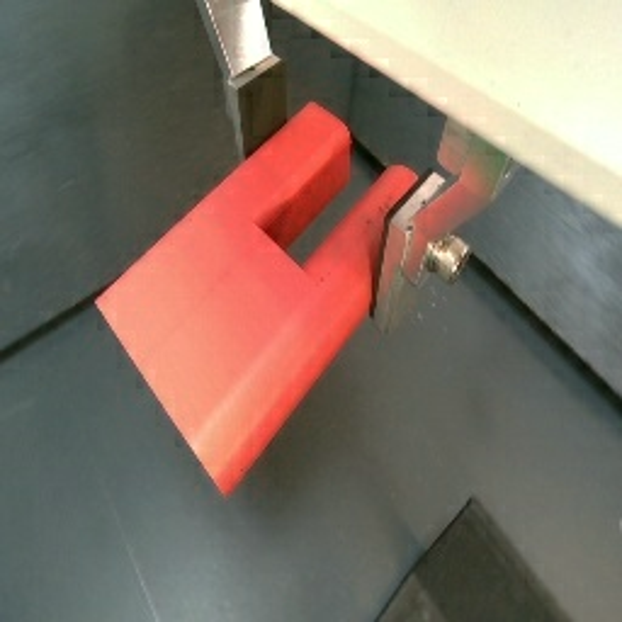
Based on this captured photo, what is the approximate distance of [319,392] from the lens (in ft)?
0.735

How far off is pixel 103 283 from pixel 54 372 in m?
0.049

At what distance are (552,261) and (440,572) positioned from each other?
16.5 centimetres

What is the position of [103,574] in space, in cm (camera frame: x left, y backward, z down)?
(9.4, -17.7, 9.3)

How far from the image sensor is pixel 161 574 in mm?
178

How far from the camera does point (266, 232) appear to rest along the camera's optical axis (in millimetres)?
139

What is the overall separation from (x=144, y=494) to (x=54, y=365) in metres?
0.085

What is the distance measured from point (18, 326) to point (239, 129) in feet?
0.556

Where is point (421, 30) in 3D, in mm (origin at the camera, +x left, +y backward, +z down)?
(-22, -69, -39)

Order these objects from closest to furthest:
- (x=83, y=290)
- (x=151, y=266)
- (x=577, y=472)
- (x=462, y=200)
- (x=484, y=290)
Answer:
1. (x=462, y=200)
2. (x=151, y=266)
3. (x=577, y=472)
4. (x=83, y=290)
5. (x=484, y=290)

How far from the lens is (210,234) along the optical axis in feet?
0.428

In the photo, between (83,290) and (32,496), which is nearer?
(32,496)

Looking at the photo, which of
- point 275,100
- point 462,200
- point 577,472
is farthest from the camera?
point 577,472

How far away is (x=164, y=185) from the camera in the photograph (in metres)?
0.251

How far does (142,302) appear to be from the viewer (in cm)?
11.8

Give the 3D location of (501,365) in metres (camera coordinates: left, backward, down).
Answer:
(-0.125, -0.239, 0.026)

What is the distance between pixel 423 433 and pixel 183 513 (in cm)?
13.4

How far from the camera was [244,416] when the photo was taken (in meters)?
0.105

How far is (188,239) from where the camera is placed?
0.129 metres

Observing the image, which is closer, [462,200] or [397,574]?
[462,200]

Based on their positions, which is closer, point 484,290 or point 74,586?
point 74,586

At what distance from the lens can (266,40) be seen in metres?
0.143

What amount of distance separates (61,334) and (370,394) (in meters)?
0.191
